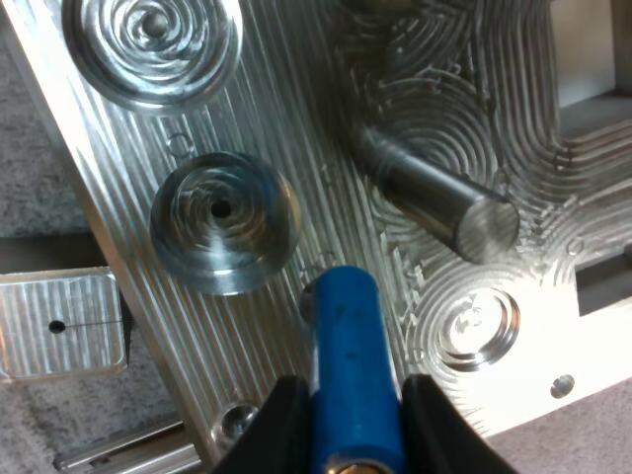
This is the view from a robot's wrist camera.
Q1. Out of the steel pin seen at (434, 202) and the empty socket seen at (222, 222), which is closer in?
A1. Comparing how far the steel pin seen at (434, 202) and the empty socket seen at (222, 222) are from the camera, the nearer is the steel pin.

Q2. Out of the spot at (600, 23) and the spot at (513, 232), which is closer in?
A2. Comparing how far the spot at (600, 23) and the spot at (513, 232) are from the camera, the nearer is the spot at (513, 232).

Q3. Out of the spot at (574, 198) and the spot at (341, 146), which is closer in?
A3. Comparing how far the spot at (574, 198) and the spot at (341, 146) are from the camera, the nearer is the spot at (341, 146).

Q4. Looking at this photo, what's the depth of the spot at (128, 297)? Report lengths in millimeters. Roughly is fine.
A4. The spot at (128, 297) appears at a camera distance of 166 mm.

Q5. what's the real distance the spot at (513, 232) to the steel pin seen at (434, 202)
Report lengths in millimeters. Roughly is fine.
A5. A string stretched from the spot at (513, 232) to the steel pin seen at (434, 202) would measure 20 mm.

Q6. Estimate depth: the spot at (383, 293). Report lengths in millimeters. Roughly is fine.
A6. The spot at (383, 293) appears at a camera distance of 185 mm.

